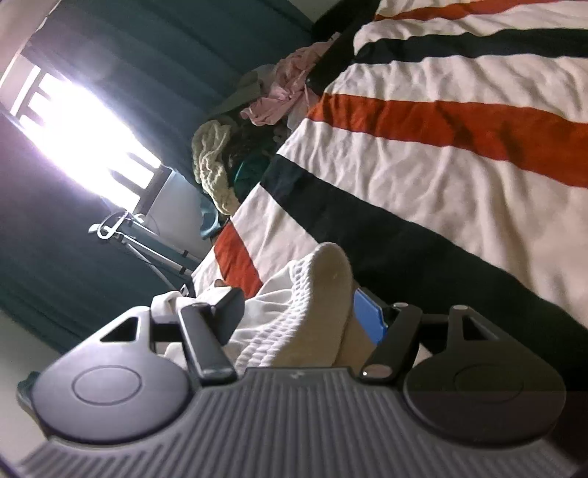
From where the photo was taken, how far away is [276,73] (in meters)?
1.288

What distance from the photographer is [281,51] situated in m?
1.568

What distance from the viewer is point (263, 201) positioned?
0.615 meters

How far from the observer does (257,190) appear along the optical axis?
0.653 meters

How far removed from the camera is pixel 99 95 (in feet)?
3.935

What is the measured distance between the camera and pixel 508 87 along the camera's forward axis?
9.20 inches

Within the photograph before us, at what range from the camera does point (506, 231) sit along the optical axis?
187 mm

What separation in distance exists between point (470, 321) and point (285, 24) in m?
2.057

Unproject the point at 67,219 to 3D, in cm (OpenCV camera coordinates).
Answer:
(-154.2, -7.1, 134.7)

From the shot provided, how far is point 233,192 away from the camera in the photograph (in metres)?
1.314

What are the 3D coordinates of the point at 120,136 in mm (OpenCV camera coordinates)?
(-1172, -613, 1450)

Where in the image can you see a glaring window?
(85, 136)

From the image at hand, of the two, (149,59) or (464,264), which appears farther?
(149,59)

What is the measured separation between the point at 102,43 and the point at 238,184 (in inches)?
54.27

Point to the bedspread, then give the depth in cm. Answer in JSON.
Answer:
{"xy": [459, 125], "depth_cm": 28.3}

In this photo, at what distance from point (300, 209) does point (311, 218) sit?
1.84 inches

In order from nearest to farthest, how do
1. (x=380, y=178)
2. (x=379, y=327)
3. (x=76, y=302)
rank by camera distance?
1. (x=379, y=327)
2. (x=380, y=178)
3. (x=76, y=302)

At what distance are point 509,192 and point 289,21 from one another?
196.1cm

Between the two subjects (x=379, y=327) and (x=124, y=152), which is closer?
(x=379, y=327)
